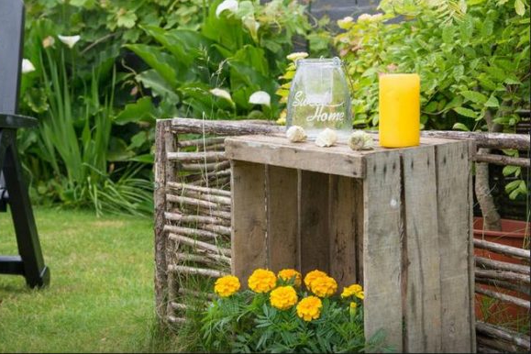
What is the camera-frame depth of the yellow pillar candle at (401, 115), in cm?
337.5
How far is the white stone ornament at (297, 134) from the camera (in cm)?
354.1
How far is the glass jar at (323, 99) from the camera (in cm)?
369.4
